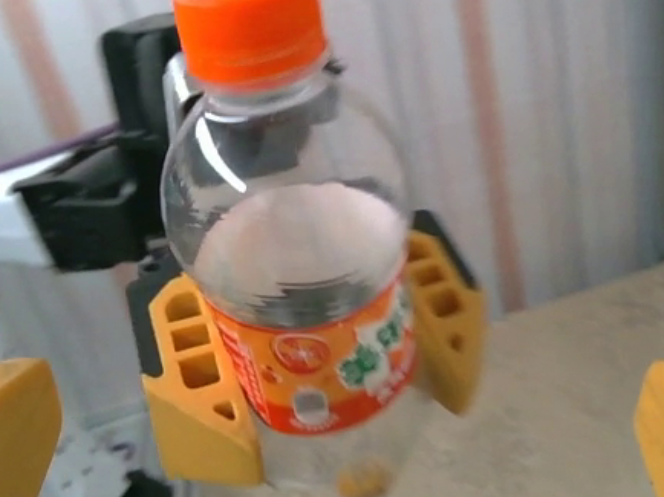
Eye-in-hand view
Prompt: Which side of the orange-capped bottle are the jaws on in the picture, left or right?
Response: right

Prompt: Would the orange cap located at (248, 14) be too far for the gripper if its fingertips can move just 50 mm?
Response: Yes.

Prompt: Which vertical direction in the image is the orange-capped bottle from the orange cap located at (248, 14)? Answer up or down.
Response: down

